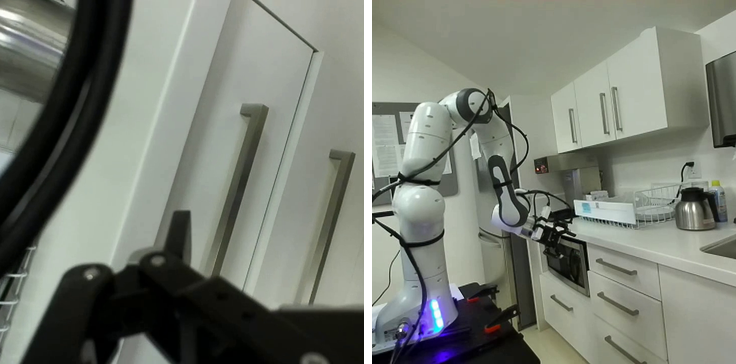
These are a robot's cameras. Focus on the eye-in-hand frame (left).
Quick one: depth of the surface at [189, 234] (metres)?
roughly 0.141 metres

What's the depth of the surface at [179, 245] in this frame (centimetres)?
roughly 12.8 centimetres

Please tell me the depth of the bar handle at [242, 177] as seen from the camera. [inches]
roughly 16.1 inches

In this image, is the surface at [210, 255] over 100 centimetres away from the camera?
no

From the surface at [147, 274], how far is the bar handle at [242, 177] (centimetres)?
roughly 30.9 centimetres

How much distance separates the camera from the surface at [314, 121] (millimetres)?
roughly 480 millimetres

